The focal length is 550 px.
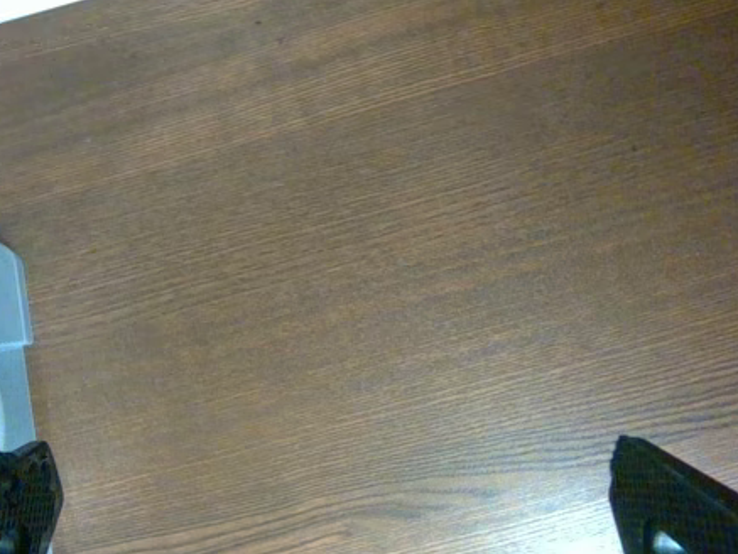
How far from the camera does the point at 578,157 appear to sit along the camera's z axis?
39.3 cm

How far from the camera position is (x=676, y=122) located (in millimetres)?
400

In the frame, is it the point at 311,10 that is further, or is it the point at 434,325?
the point at 311,10

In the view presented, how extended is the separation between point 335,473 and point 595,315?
0.201 metres

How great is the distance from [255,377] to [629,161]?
0.972 ft

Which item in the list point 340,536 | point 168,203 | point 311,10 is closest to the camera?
point 340,536

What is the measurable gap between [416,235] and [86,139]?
247mm

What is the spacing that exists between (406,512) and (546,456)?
3.80 inches

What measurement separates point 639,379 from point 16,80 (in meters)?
0.488

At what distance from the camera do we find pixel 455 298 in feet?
1.228

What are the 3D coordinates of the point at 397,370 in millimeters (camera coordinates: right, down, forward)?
(18, 62, 365)

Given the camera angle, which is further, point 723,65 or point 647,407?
point 723,65

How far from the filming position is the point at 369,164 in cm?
38.6

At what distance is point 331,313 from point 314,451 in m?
0.091

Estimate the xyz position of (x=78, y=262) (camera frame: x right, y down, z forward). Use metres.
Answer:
(-0.203, -0.010, 0.366)

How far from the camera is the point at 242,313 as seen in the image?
36.6 centimetres

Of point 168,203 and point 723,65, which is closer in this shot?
point 168,203

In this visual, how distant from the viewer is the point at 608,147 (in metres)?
0.395

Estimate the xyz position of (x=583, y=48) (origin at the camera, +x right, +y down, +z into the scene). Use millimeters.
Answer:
(154, -165, 406)

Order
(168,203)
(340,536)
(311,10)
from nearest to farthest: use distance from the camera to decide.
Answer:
1. (340,536)
2. (168,203)
3. (311,10)

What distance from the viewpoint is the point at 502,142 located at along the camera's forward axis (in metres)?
0.393

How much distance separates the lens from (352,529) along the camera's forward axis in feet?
1.145

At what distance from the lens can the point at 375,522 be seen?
350 mm
